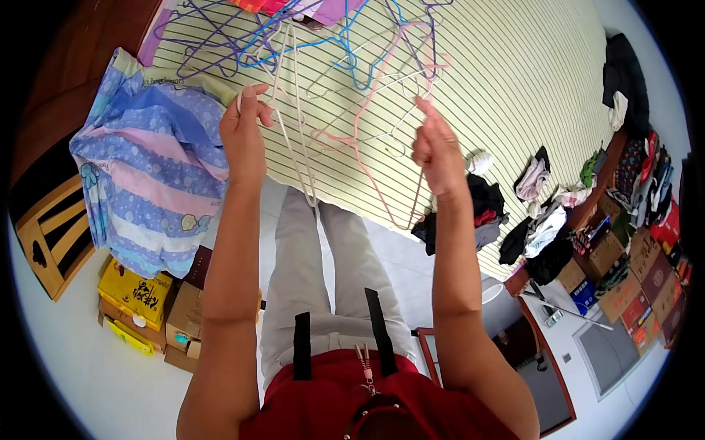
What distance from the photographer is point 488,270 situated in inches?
43.27

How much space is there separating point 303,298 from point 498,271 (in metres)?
1.173

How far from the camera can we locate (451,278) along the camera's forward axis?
1.033 feet

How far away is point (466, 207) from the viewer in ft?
1.010

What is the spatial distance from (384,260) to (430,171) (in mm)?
1178

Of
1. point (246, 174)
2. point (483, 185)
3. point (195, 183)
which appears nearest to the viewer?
point (246, 174)

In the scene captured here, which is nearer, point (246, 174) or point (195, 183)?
point (246, 174)

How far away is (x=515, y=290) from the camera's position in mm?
1109

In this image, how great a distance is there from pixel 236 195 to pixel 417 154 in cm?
26.2

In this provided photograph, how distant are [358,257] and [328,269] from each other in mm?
107

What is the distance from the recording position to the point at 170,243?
506 millimetres

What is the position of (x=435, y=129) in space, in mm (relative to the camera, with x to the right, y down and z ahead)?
(116, -110, 289)

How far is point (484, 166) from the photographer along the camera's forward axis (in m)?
0.643

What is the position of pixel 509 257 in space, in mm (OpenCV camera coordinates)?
(859, 274, 1000)

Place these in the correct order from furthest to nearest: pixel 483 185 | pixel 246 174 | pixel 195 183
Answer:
pixel 483 185
pixel 195 183
pixel 246 174

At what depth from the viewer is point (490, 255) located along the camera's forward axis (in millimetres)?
1020

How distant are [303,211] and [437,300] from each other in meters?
0.545

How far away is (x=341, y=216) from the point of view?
0.789 meters

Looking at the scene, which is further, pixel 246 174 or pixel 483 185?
pixel 483 185

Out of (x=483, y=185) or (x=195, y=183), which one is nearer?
(x=195, y=183)

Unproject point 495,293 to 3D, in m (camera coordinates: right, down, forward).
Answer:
(1.411, 0.847, 1.807)

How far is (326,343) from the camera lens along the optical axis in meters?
0.372

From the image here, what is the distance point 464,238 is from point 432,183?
0.320 feet
